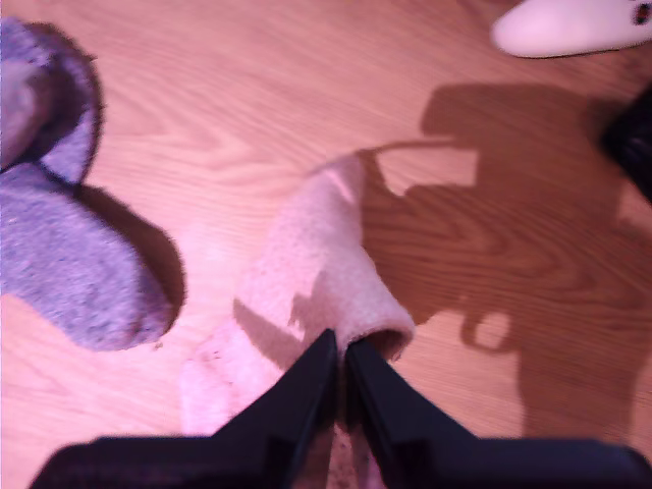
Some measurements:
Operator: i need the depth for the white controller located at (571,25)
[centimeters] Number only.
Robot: 28
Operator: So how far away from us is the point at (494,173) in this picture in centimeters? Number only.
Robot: 31
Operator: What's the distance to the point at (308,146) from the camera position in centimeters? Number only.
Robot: 31
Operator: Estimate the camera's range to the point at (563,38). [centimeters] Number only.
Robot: 28
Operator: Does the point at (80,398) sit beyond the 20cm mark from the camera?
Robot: yes
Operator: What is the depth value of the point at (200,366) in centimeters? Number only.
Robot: 30
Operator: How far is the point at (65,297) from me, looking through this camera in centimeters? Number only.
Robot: 29
